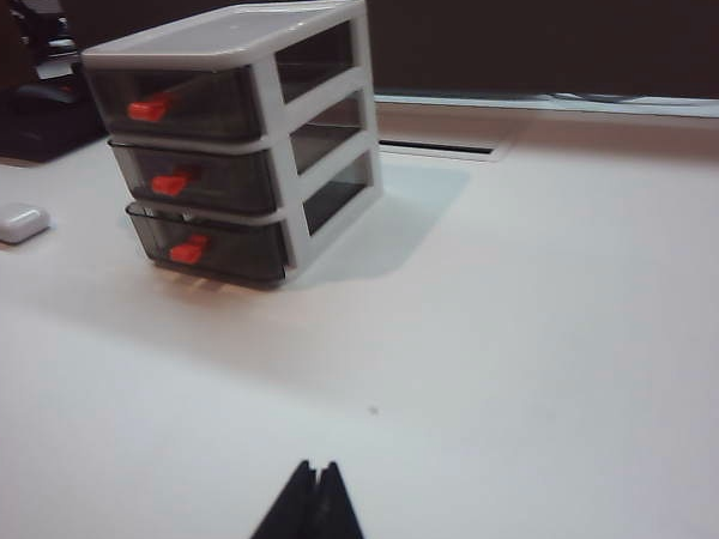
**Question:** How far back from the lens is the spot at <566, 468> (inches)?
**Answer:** ~9.3 inches

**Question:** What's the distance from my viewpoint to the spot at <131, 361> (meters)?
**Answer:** ~0.336 meters

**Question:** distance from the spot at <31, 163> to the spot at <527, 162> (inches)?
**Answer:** ~22.9 inches

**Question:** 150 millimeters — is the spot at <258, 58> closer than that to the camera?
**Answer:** no

